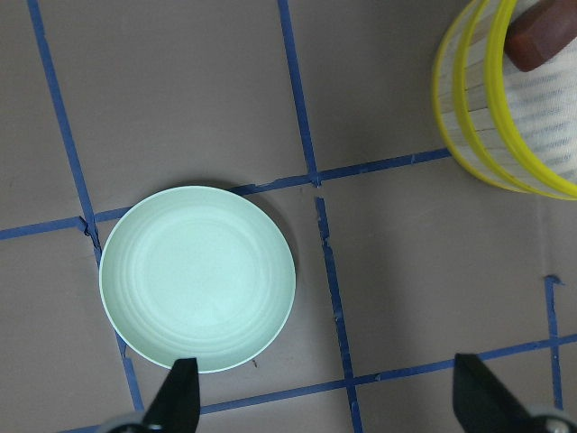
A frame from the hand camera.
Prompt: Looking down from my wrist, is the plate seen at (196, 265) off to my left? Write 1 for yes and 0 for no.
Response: 1

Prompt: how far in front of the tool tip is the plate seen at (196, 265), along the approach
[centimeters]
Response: 28.9 cm

